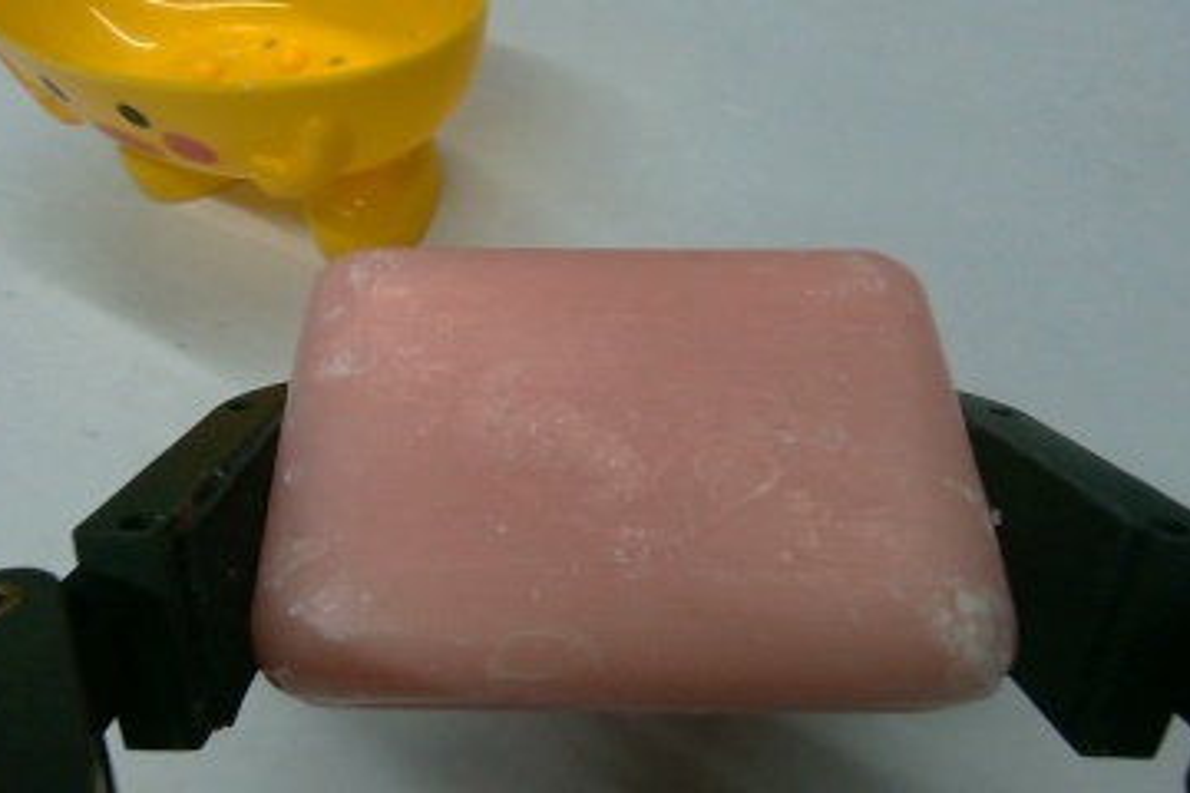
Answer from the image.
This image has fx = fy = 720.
Give me the width of the pink soap bar, please. No need to be exact.
47 mm.

Work out how long the pink soap bar is. No need to be exact.
68 mm.

Please compare the yellow bowl and the pink soap bar and say which is nearer to the camera.
The pink soap bar.

dist the pink soap bar at (629, 507) to the yellow bowl at (292, 94)? No need to be exact.
97 mm.

